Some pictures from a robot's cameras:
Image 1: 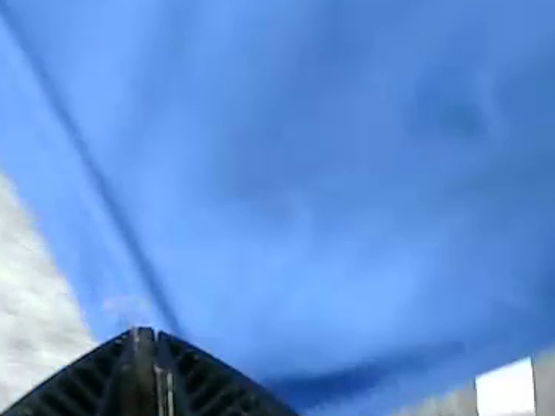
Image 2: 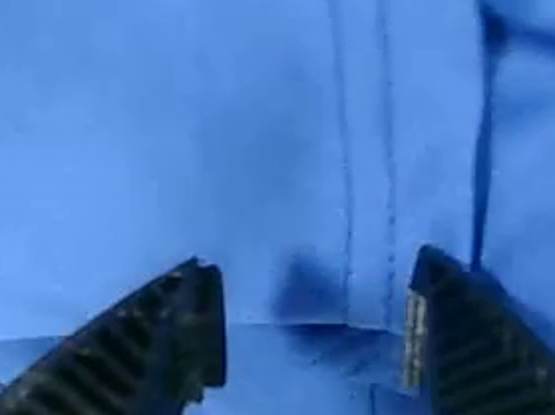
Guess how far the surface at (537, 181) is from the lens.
Approximately 113 millimetres.
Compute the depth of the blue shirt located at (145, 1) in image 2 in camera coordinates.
The camera is 121 millimetres from the blue shirt located at (145, 1) in image 2.
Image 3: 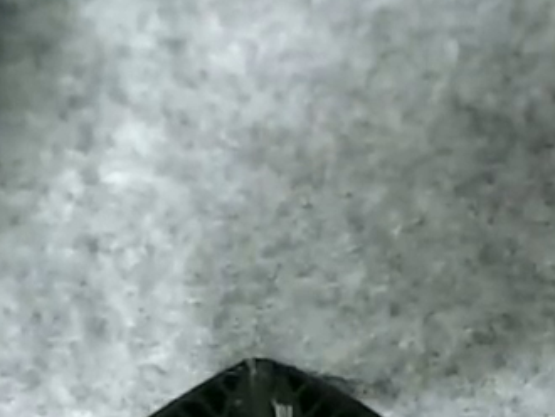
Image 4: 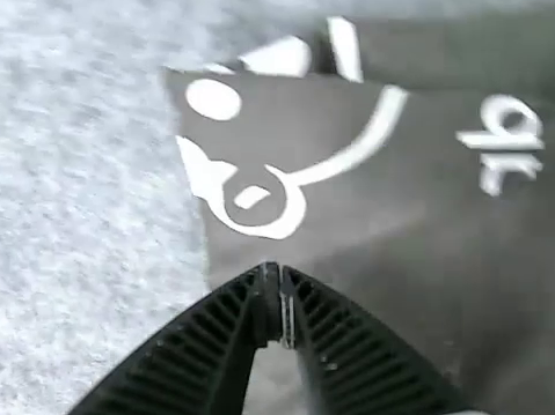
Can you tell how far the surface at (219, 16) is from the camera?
Looks like 168 millimetres.
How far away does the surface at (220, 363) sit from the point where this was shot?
That's 96 millimetres.
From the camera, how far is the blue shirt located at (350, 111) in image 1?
Around 158 millimetres.
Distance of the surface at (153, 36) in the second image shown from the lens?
Estimated at 123 millimetres.
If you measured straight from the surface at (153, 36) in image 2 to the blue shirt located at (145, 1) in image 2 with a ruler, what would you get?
Around 5 millimetres.
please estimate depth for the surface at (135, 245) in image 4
206 millimetres from the camera.
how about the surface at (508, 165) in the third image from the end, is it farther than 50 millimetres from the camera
yes
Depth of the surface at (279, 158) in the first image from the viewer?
I'd say 159 millimetres.
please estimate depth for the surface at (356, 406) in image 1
It's 178 millimetres away.
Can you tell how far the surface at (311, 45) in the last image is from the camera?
I'd say 170 millimetres.
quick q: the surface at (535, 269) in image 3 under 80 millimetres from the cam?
no
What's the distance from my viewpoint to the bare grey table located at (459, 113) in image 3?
About 96 millimetres.
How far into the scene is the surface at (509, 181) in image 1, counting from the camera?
166 millimetres or so.
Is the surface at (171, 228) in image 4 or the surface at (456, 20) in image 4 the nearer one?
The surface at (456, 20) in image 4 is nearer.
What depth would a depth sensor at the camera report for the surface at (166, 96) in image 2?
I'd estimate 127 millimetres.
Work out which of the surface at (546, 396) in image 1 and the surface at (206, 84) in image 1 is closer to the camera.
Should be the surface at (206, 84) in image 1.
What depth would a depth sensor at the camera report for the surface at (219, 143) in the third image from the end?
The camera is 129 millimetres from the surface at (219, 143) in the third image from the end.
